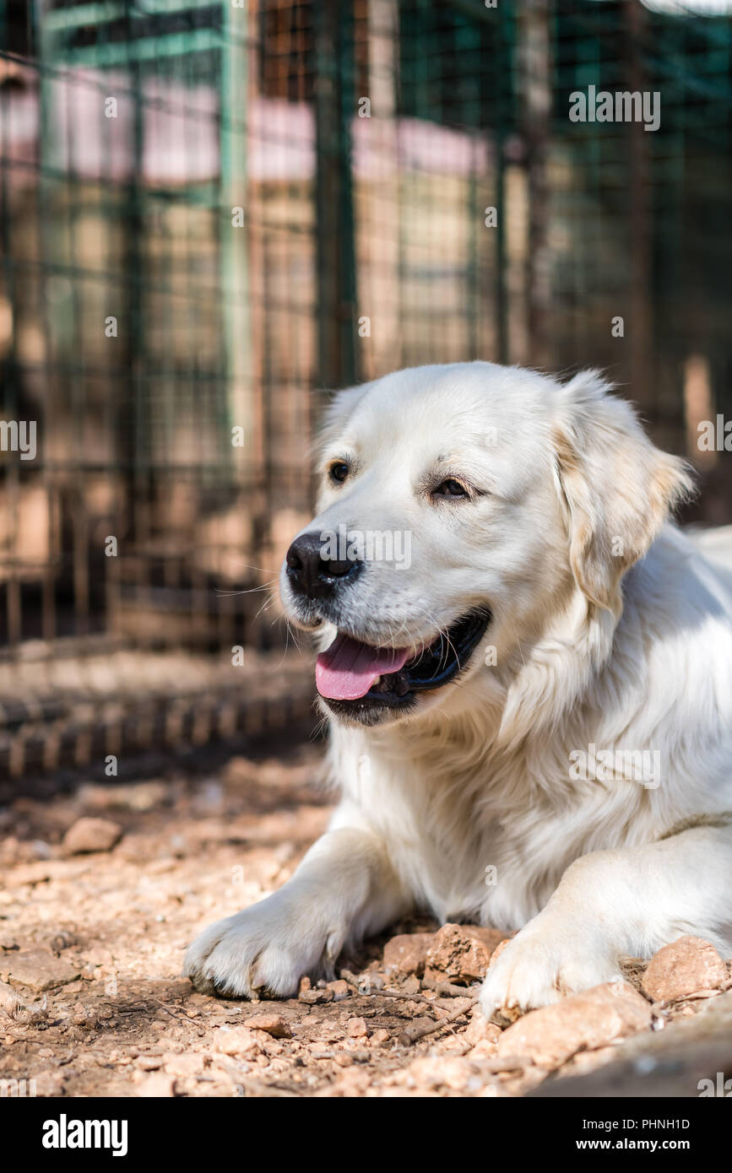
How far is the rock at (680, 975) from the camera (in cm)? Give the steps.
Edge pixels: (643, 992), (725, 961)
Real size ~ 16.6 cm
Size in pixels = sqrt((725 - 643)**2 + (992 - 961)**2) = 88 px
Focal length ~ 1100 px
Distance from the camera = focal length * real size / size in pixels = 1100 * 16.6 / 88 = 207.5 cm
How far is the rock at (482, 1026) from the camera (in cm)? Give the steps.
Edge pixels: (467, 1025), (498, 1040)
Real size ~ 6.3 cm
Size in pixels = sqrt((498 - 467)**2 + (1040 - 1025)**2) = 34 px
Distance from the camera = focal length * real size / size in pixels = 1100 * 6.3 / 34 = 203.8 cm
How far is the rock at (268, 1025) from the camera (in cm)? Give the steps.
Edge pixels: (245, 1020), (291, 1036)
Real size ~ 9.2 cm
Size in pixels = sqrt((291 - 245)**2 + (1036 - 1020)**2) = 49 px
Distance from the camera = focal length * real size / size in pixels = 1100 * 9.2 / 49 = 206.5 cm
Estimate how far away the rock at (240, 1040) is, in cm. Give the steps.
Edge pixels: (212, 1042), (262, 1046)
Real size ~ 9.3 cm
Size in pixels = sqrt((262 - 212)**2 + (1046 - 1042)**2) = 50 px
Distance from the camera = focal length * real size / size in pixels = 1100 * 9.3 / 50 = 204.6 cm
